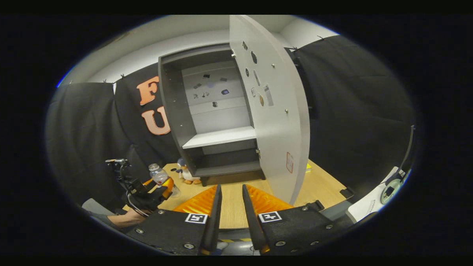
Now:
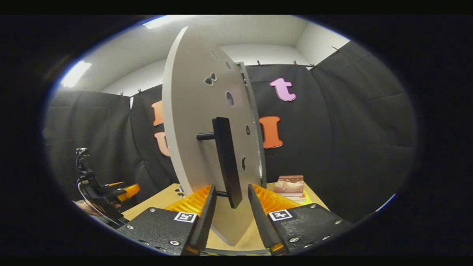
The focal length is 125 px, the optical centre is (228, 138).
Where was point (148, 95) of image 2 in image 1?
[132, 78]
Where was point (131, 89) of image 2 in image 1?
[114, 75]
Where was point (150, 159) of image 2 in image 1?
[140, 141]
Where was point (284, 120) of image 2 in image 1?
hidden
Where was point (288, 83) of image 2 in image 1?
hidden
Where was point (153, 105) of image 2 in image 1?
[138, 87]
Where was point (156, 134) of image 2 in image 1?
[143, 114]
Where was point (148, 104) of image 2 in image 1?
[133, 86]
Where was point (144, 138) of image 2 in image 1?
[130, 120]
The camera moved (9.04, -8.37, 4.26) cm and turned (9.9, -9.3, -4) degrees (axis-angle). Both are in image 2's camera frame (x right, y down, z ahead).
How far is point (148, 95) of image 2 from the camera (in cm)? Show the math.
Same point in image 1: (132, 78)
Lens distortion: too large to triangulate
Depth by eye ≈ 114.1 cm
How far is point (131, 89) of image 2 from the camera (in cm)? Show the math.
Same point in image 1: (114, 75)
Lens distortion: too large to triangulate
Depth by eye ≈ 161.3 cm
